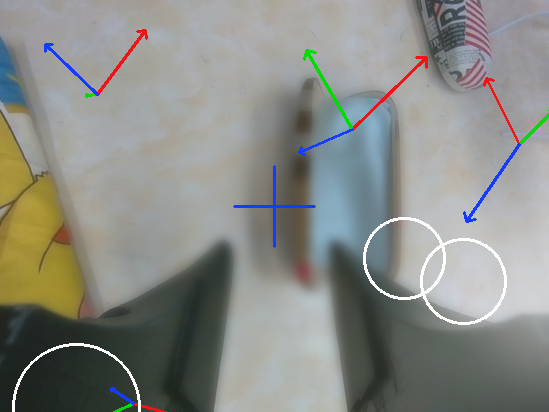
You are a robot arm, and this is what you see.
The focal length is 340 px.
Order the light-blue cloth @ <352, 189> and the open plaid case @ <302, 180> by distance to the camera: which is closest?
The open plaid case is in front.
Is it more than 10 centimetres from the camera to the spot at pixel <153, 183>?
Yes.
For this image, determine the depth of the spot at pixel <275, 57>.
It's about 29 centimetres away.
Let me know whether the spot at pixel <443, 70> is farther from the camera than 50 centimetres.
No.
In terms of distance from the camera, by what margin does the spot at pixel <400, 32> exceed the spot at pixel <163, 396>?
by 27 centimetres
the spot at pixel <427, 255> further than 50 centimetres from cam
No.
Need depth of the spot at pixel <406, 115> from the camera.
The spot at pixel <406, 115> sits about 33 centimetres away.
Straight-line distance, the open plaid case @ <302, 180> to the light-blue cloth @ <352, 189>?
It comes to 6 centimetres.
